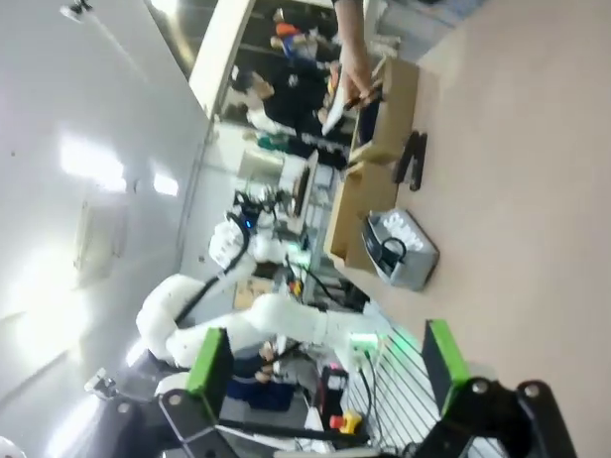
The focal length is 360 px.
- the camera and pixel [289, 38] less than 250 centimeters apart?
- Nope
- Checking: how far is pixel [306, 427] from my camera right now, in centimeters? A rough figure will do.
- ~114 centimeters
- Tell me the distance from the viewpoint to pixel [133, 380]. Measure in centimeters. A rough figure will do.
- ~376 centimeters
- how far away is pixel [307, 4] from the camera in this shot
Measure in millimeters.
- ~4358 millimeters
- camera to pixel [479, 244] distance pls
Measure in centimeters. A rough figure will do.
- ~44 centimeters
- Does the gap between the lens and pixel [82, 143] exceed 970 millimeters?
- Yep
